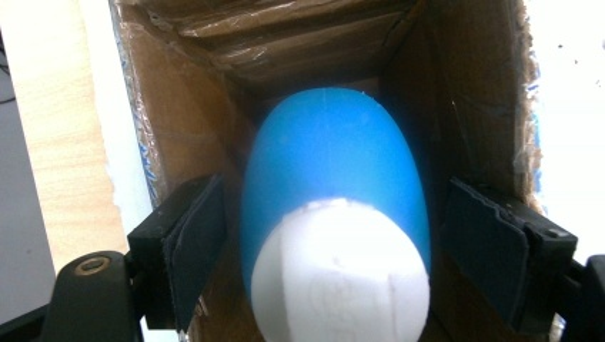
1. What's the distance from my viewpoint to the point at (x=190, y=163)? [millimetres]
~92 millimeters
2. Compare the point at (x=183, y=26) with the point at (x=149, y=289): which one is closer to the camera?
the point at (x=149, y=289)
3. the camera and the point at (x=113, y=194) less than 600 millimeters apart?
yes
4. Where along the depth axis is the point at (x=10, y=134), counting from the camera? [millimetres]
~976 millimeters
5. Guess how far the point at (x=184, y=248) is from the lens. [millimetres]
~69 millimeters
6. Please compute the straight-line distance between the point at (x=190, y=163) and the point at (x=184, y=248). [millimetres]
~32 millimeters
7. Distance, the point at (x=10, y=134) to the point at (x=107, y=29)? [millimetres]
~1046 millimeters
